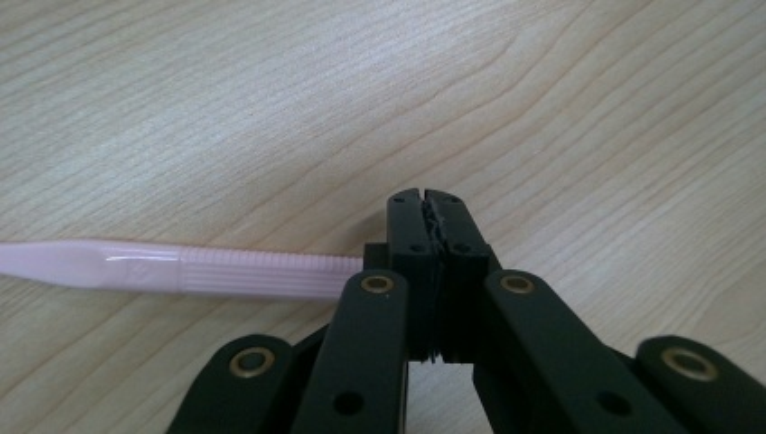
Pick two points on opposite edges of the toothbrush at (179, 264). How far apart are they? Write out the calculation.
Real size ≈ 1.2 cm
Opposite edges: (178, 291), (181, 246)
Apparent size = √((181 - 178)² + (291 - 246)²) = 45 px
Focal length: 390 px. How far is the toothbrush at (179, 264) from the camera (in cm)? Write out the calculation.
Depth = focal length · real size / apparent size = 390 · 1.2 / 45 = 10.4 cm
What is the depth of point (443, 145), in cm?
11.7
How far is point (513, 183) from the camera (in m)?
0.123
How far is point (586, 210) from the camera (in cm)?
13.0
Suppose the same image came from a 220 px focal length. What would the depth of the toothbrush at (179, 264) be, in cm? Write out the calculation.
Depth = focal length · real size / apparent size = 220 · 1.2 / 45 = 5.9 cm
